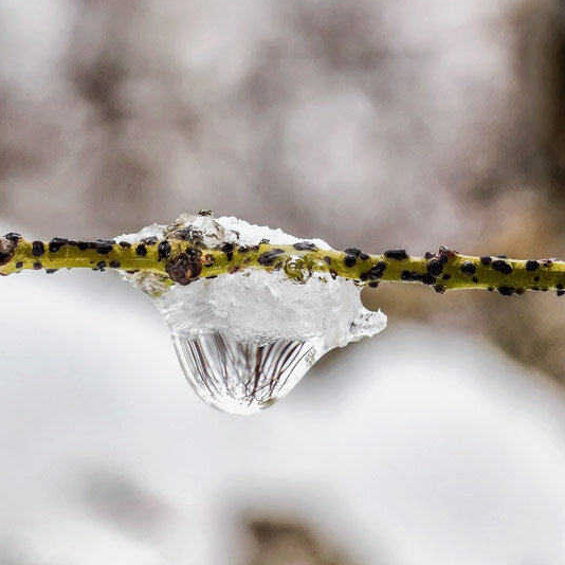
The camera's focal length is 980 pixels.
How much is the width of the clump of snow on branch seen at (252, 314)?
approximately 1.7 cm
